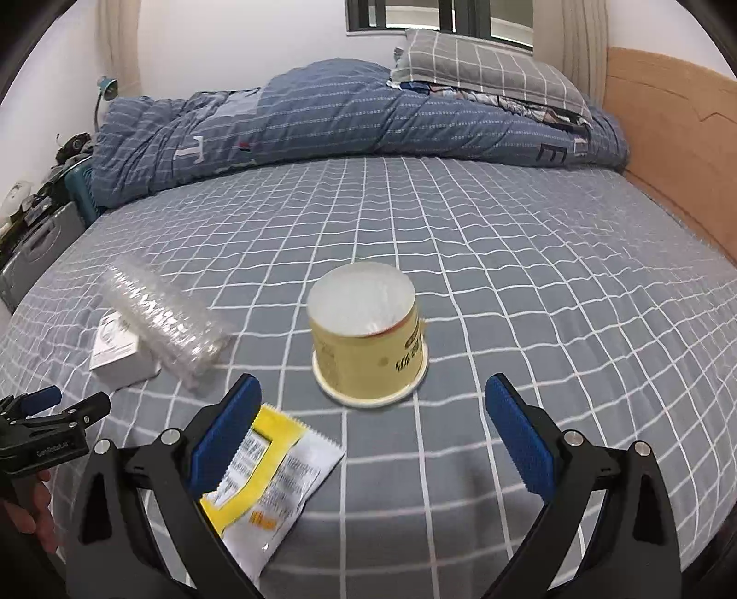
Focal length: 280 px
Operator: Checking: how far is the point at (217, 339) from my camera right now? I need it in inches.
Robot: Estimated at 7.7in.
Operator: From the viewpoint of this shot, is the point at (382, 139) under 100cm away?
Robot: Yes.
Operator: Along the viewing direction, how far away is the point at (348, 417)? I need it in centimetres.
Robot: The camera is 18.0cm from the point at (348, 417).
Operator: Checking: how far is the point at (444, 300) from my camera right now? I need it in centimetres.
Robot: I'd estimate 26.1cm.
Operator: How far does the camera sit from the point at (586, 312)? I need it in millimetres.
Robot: Close to 238mm.
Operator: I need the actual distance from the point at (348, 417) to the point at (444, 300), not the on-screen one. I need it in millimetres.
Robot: The distance is about 140mm.
